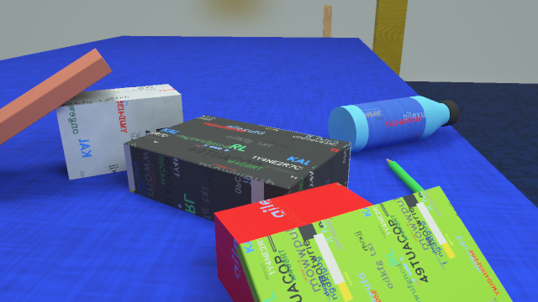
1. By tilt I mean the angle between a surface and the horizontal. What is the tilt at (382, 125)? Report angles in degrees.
About 72 degrees.
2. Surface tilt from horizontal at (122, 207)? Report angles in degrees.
About 0 degrees.
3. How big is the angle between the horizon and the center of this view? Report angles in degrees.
About 21 degrees.
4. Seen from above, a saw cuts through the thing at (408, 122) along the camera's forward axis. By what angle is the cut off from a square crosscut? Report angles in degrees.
About 26 degrees.
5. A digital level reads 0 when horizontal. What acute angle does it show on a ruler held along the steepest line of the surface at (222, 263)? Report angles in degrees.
About 90 degrees.
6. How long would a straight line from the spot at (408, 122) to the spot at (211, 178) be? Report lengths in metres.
About 0.24 m.
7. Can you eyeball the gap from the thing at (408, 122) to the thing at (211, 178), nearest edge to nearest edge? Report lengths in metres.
About 0.07 m.
